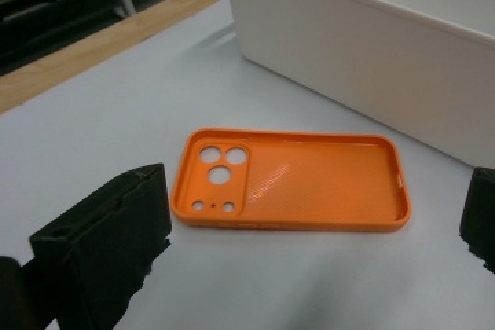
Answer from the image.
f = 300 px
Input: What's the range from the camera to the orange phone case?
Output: 21.1 centimeters
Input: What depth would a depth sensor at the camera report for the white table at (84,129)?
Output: 24.4 centimeters
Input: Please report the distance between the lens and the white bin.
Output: 18.4 centimeters
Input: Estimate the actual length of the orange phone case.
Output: 15.6 centimeters
